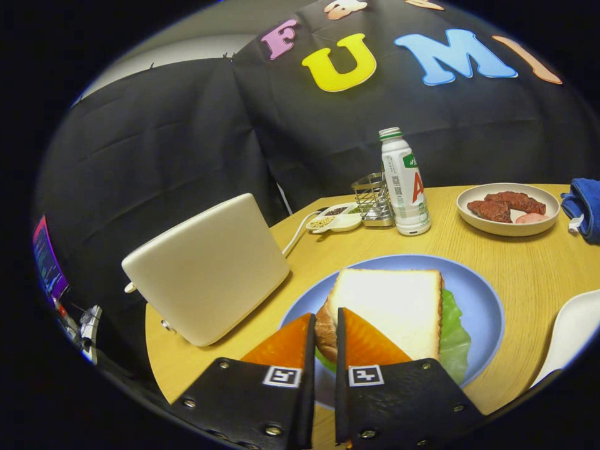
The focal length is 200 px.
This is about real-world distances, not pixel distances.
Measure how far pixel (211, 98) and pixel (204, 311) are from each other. 48.6 in
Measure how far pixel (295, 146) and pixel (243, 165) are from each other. 12.6 in
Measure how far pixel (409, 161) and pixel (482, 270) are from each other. 8.0 in
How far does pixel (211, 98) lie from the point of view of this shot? 34.5 in
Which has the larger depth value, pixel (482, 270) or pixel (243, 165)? pixel (243, 165)
